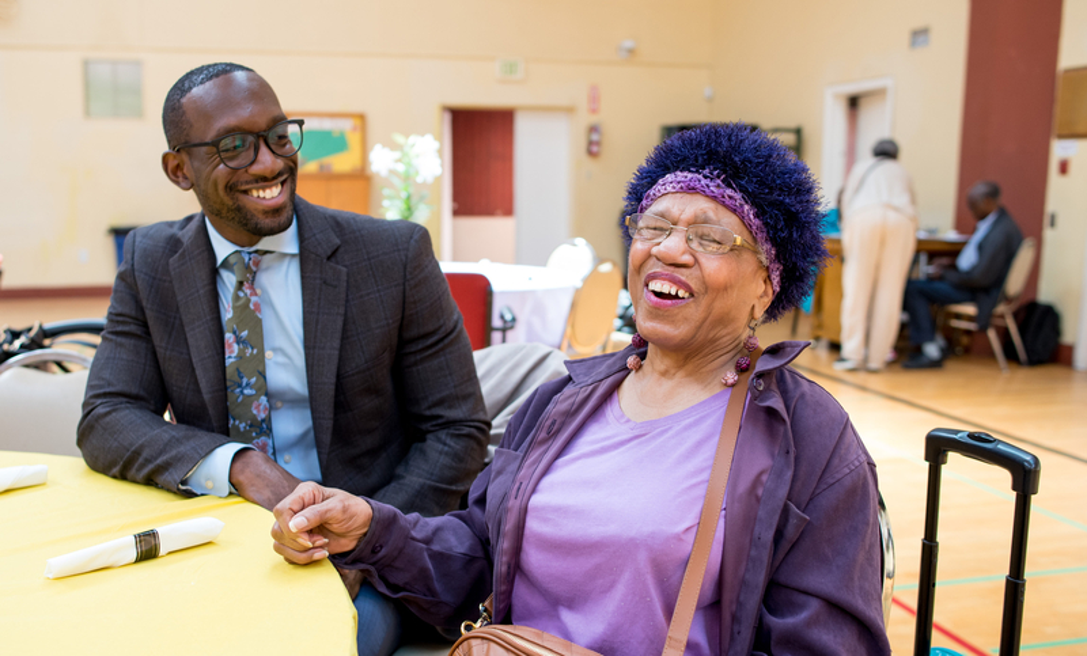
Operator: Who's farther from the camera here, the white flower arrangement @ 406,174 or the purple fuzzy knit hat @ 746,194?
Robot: The white flower arrangement.
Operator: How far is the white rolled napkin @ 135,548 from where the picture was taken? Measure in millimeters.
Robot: 1330 mm.
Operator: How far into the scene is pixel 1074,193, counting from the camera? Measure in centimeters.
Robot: 576.5 cm.
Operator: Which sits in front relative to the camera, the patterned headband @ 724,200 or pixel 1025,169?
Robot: The patterned headband @ 724,200.
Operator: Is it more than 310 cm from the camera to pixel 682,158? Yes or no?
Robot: No.
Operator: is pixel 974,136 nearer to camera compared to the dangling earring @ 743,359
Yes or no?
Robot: No.
